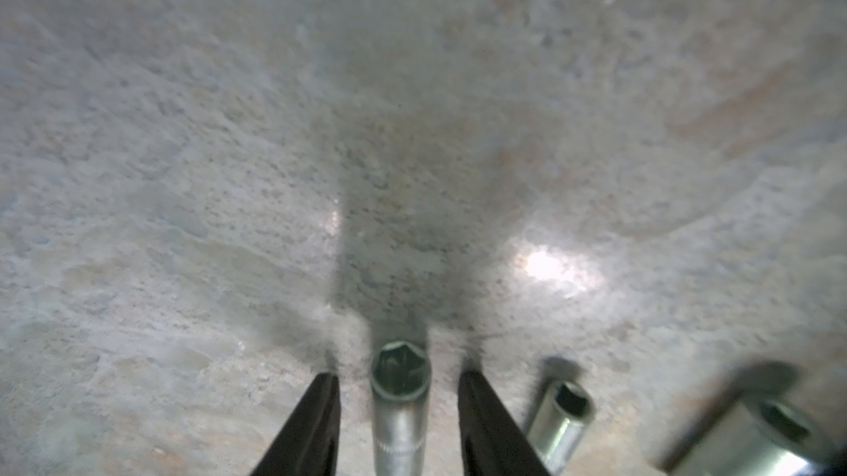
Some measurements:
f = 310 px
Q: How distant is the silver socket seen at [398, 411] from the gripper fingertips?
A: About 1.4 cm from the silver socket seen at [398, 411].
